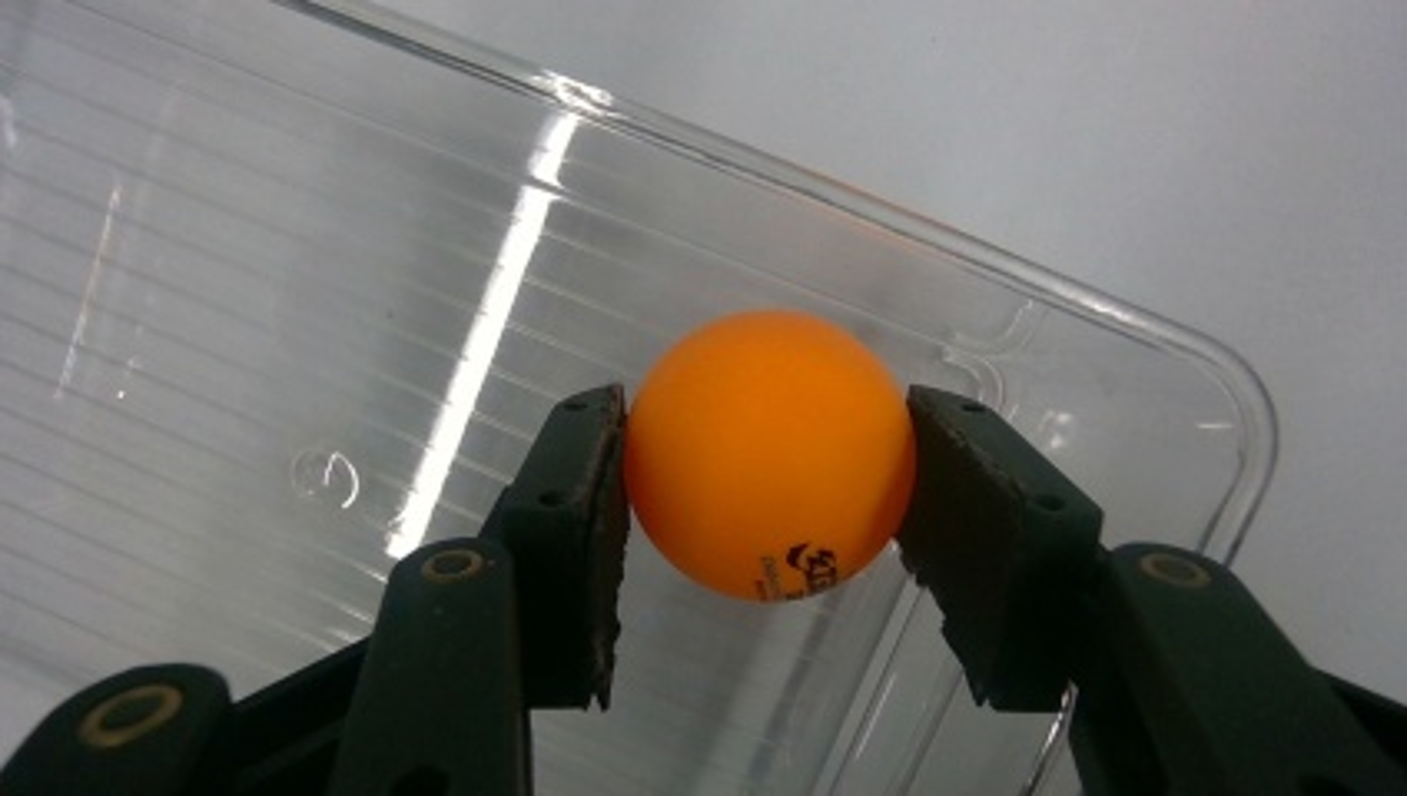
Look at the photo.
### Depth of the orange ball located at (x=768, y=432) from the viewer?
7.7 cm.

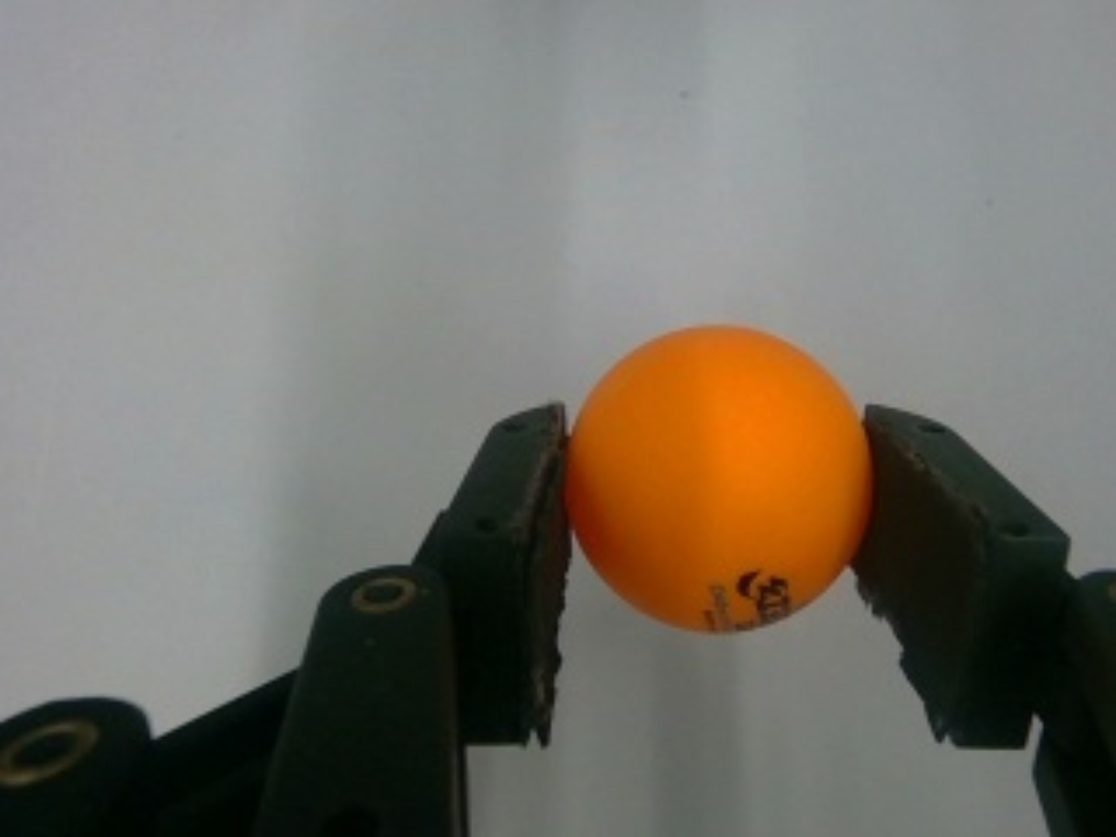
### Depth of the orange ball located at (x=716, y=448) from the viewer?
7.5 cm.

